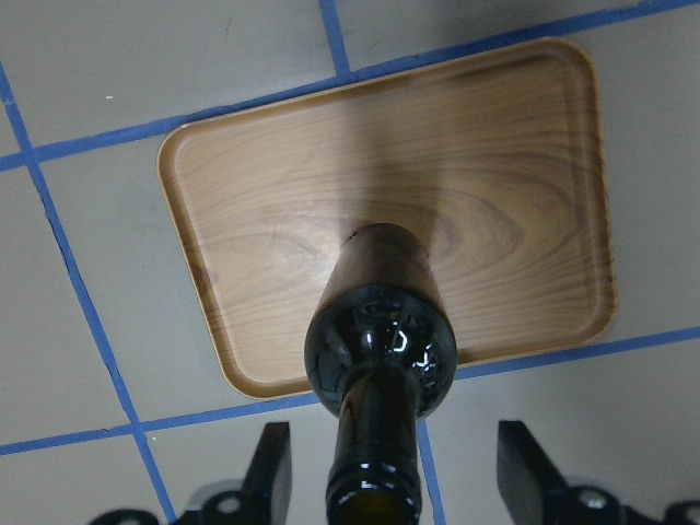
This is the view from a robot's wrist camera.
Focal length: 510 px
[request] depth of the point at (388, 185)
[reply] Depth: 36.8 centimetres.
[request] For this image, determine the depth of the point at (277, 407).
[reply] Maybe 42.9 centimetres.
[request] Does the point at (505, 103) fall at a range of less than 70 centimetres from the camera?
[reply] Yes.
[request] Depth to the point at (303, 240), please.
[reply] The depth is 38.4 centimetres.
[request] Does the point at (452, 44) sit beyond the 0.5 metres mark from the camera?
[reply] No.
